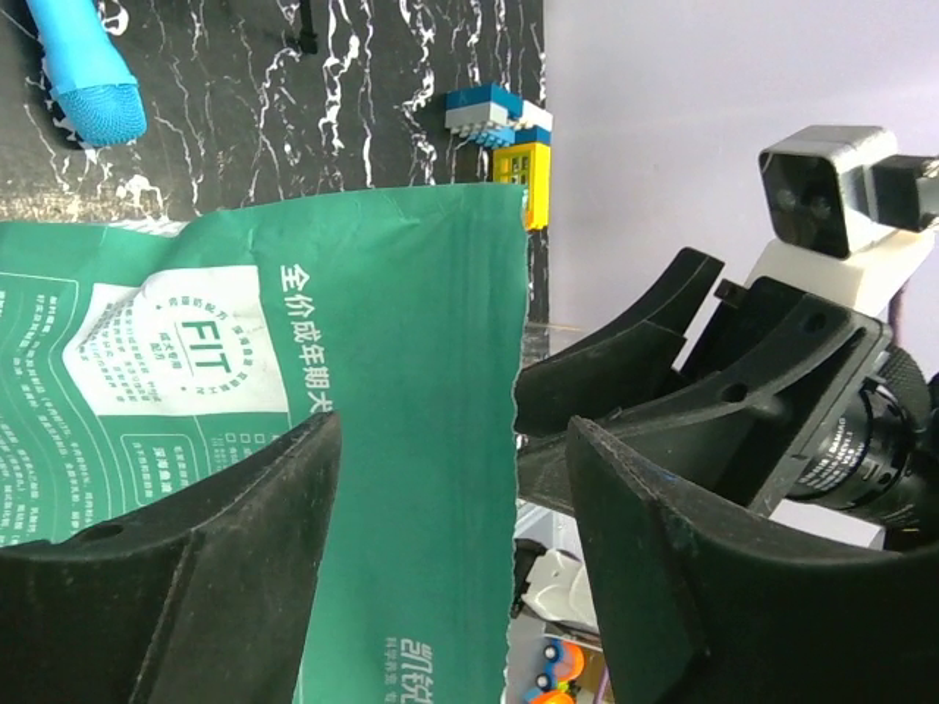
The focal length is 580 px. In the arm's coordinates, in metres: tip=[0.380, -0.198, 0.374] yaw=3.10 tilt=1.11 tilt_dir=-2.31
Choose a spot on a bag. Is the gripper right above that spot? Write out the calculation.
Bag: pixel (162, 355)
Spot straight below the gripper: (295, 397)
Gap right in the image ≈ -0.028 m
Gap up in the image ≈ 0.014 m
Image right, in the arm's axes = (cos(yaw), sin(yaw)) = (cos(3.10), sin(3.10)) = (-0.999, 0.042)
Image up, in the arm's axes = (-sin(yaw), cos(yaw)) = (-0.042, -0.999)
Move = gap right × image right + gap up × image up = -0.028 × (-0.999, 0.042) + 0.014 × (-0.042, -0.999) = (0.027, -0.015) m
New position = tip + move = (0.380, -0.198) + (0.027, -0.015) = (0.407, -0.213) m
Distance to move = √(0.027² + (-0.015)²) = 0.031 m
Lined up (within 0.02 m)? 0.031 ≥ 0.02, so no
